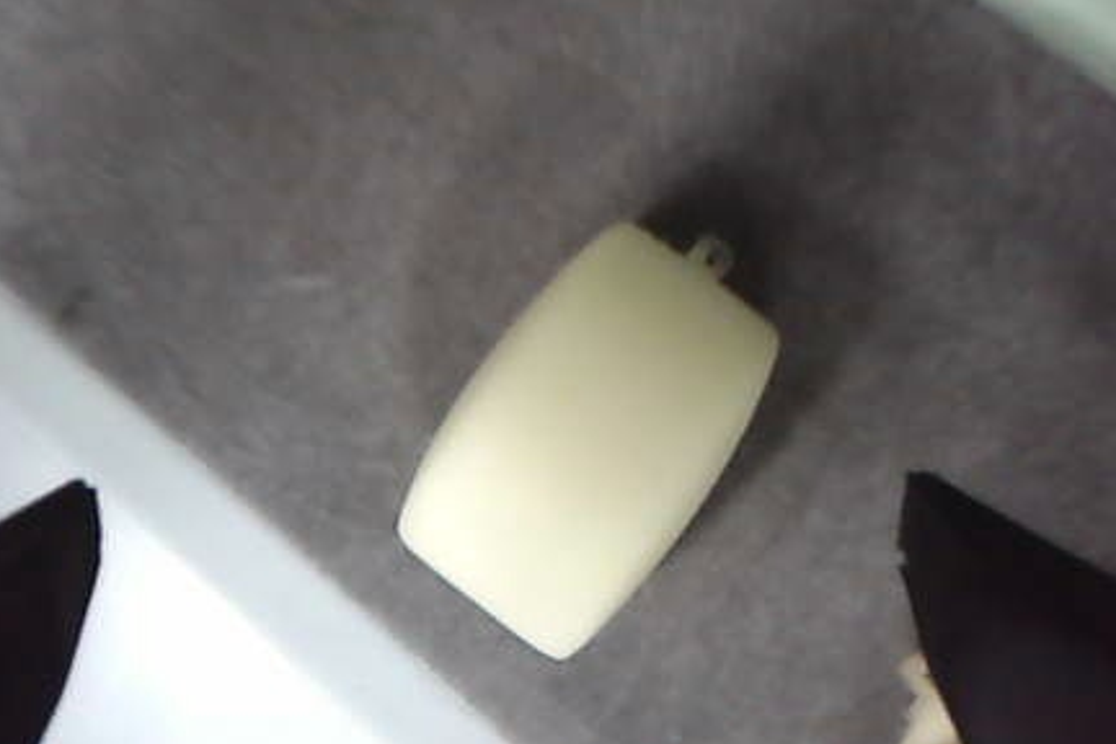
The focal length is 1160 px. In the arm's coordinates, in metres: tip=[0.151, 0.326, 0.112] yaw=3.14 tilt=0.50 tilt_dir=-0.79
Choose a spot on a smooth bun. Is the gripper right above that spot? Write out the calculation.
Smooth bun: pixel (592, 435)
Going straight down, the gripper lands at: (604, 447)
Gap right in the image ≈ -0.002 m
Gap up in the image ≈ 0.001 m
Image right, in the arm's axes = (cos(yaw), sin(yaw)) = (cos(3.14), sin(3.14)) = (-1.000, 0.002)
Image up, in the arm's axes = (-sin(yaw), cos(yaw)) = (-0.002, -1.000)
Move = gap right × image right + gap up × image up = -0.002 × (-1.000, 0.002) + 0.001 × (-0.002, -1.000) = (0.002, -0.001) m
New position = tip + move = (0.151, 0.326) + (0.002, -0.001) = (0.153, 0.325) m
Length of the move = √(0.002² + (-0.001)²) = 0.002 m
Lined up (within 0.02 m)? 0.002 < 0.02, so yes
